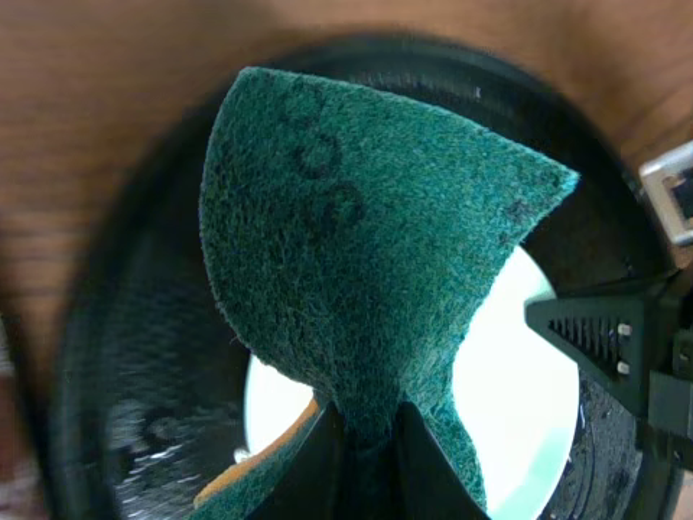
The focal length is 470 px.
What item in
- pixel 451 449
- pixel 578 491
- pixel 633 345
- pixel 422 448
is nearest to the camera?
pixel 422 448

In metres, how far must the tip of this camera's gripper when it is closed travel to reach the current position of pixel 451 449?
0.021

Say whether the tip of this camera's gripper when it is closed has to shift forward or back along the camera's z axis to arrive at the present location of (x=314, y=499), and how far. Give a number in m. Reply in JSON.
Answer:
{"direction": "back", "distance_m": 0.036}

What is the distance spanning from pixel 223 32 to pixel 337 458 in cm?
22.7

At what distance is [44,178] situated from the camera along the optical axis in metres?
0.206

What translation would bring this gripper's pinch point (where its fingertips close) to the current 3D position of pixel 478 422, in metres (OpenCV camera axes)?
(0.070, 0.057, 0.162)

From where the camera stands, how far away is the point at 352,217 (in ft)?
0.272

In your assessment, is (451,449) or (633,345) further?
(633,345)

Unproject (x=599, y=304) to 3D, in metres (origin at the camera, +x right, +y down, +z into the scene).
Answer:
(0.123, 0.021, 0.221)

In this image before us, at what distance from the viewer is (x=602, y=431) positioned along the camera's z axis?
0.284m

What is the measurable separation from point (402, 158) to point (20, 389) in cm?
19.7

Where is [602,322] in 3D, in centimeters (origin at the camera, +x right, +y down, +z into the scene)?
(12.5, 3.1, 22.2)

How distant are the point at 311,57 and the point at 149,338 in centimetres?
15.4

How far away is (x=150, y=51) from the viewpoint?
0.224 m

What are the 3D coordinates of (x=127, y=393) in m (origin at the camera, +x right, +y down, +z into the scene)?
(-0.093, 0.057, 0.203)

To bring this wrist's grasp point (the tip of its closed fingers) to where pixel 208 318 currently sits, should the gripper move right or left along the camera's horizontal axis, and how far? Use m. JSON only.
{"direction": "left", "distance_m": 0.067}

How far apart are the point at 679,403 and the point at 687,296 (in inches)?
1.89

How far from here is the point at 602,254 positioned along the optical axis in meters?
0.299

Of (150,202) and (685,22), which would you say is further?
(685,22)

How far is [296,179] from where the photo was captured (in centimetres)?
8.4

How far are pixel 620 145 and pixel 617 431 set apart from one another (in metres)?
0.192

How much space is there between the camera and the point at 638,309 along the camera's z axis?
0.659ft

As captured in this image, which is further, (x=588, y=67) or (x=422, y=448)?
(x=588, y=67)

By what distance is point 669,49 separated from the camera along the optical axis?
340mm

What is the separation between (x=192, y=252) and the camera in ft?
0.715

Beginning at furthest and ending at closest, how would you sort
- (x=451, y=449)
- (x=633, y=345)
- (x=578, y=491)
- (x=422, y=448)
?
(x=578, y=491), (x=633, y=345), (x=451, y=449), (x=422, y=448)

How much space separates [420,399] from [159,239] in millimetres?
161
